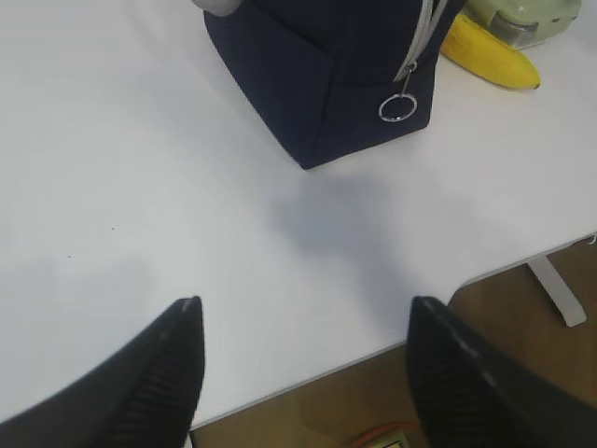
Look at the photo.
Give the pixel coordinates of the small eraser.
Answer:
I don't see any small eraser in this image.
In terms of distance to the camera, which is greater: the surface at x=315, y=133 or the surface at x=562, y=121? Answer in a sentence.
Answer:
The farther one is the surface at x=562, y=121.
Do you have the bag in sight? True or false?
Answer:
true
